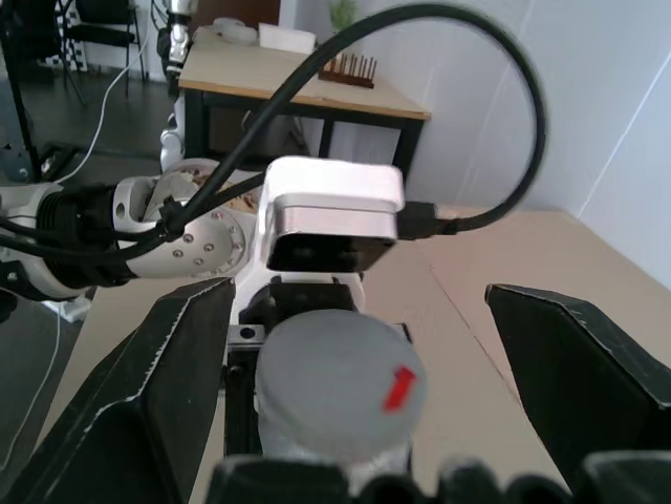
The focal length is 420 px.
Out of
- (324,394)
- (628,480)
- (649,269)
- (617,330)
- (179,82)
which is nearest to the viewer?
(628,480)

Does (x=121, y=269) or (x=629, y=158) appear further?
(x=629, y=158)

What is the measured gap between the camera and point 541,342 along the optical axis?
0.082m

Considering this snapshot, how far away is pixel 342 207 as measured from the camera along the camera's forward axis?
126mm

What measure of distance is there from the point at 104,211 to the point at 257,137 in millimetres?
151

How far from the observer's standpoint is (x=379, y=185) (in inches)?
5.07

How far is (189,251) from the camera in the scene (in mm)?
231

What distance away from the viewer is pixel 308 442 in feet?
0.324

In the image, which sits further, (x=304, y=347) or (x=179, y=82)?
(x=179, y=82)

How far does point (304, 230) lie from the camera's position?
0.124 meters

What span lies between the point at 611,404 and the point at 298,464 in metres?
0.050

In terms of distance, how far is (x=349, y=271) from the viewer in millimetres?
167

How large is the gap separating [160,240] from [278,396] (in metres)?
0.091

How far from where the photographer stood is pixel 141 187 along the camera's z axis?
0.787 ft

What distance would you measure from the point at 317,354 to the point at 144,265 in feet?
0.521

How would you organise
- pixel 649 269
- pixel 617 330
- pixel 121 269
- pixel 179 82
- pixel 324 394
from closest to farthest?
pixel 617 330 → pixel 324 394 → pixel 121 269 → pixel 649 269 → pixel 179 82

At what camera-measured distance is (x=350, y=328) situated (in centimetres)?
12.7

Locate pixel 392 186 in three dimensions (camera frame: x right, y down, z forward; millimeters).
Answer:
(19, -19, 130)

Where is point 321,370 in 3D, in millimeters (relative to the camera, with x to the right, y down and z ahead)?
(-2, 32, 113)

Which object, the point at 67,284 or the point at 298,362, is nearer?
the point at 298,362

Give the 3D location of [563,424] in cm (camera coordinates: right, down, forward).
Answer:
(4.2, 3.2, 7.5)

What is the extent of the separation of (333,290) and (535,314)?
0.096 metres

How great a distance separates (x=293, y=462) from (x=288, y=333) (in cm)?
7.1
